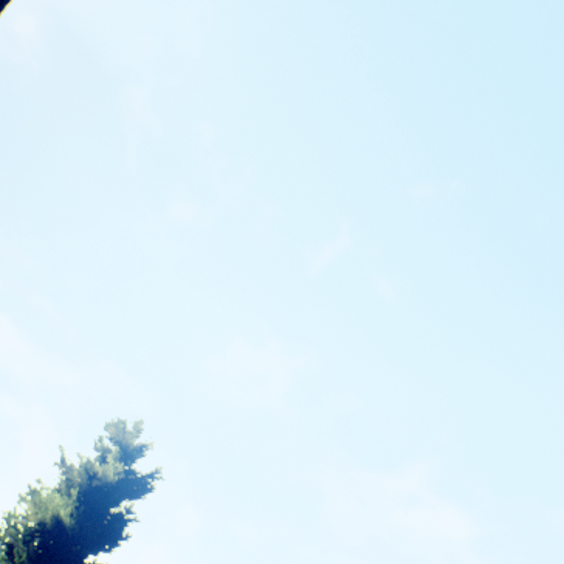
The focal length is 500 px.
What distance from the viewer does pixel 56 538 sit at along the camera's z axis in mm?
17460

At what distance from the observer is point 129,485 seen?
2065cm

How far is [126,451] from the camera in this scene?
21.1 m

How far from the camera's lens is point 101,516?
19.0 m
